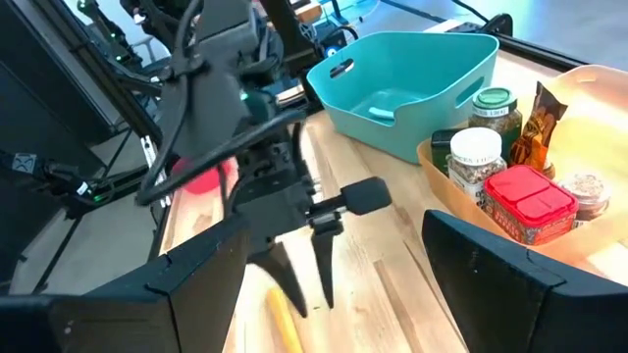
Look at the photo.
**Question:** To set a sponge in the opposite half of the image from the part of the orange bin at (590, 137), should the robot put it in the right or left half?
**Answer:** left

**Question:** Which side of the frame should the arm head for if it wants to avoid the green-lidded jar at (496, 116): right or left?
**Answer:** left

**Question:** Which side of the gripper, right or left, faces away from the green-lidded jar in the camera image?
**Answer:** left

